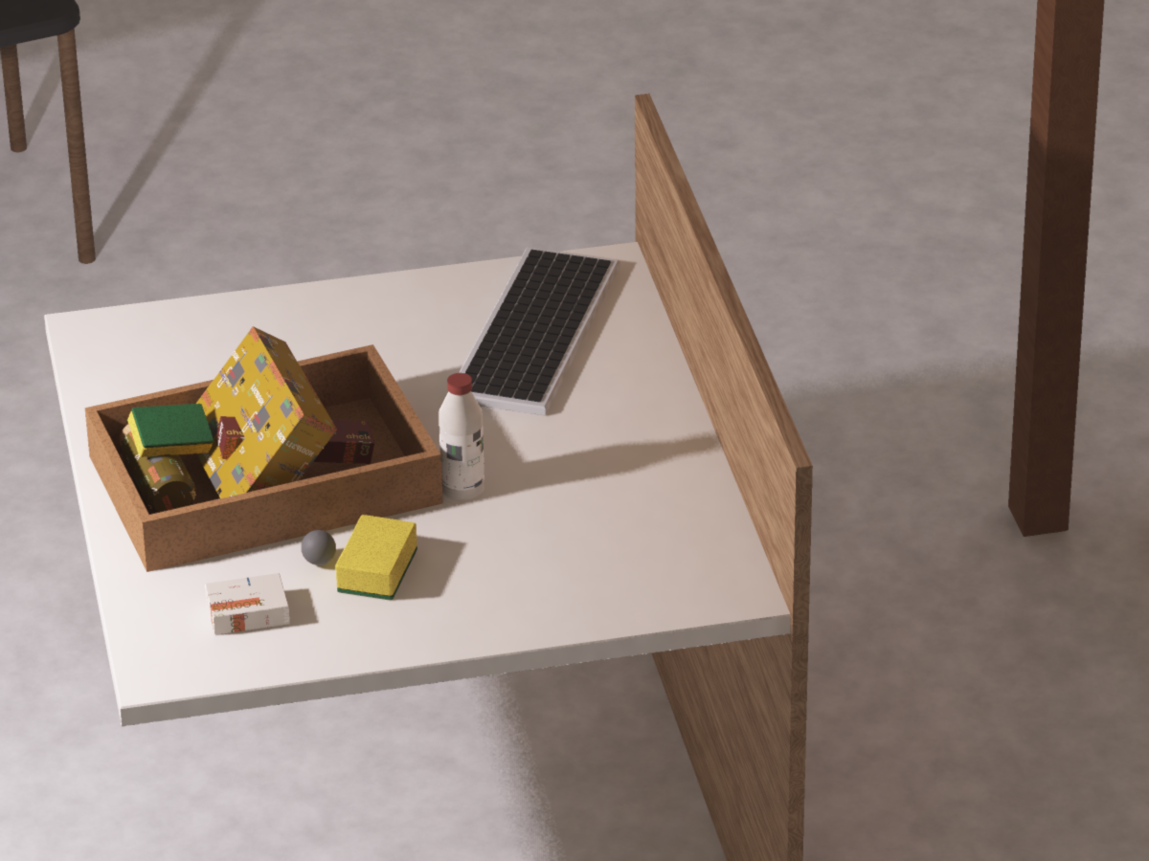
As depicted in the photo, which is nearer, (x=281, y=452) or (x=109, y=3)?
(x=281, y=452)

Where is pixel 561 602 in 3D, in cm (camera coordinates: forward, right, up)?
(507.4, -1.5, -20.6)

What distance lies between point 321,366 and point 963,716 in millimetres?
1123

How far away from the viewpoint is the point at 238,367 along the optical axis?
5.270 meters

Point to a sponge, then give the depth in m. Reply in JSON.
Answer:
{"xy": [376, 557], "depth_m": 5.084}

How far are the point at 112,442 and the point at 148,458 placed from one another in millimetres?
115

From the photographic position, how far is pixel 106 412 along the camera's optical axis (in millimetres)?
5291

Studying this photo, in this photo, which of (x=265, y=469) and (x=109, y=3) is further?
(x=109, y=3)

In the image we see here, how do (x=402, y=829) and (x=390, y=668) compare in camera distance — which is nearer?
(x=390, y=668)

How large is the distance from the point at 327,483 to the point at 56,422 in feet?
4.754

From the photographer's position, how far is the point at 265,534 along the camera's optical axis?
5167 mm

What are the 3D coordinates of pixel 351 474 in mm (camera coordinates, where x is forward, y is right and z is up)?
(5165, -271, -54)

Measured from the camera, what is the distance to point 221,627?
5.025m

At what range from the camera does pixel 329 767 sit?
583.2cm

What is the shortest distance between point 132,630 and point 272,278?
1867mm

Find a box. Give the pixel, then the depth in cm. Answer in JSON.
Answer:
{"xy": [263, 417], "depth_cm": 518.6}

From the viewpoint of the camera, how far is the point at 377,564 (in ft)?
16.640

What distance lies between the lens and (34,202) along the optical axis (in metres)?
7.041

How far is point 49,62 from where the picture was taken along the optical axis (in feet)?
24.335
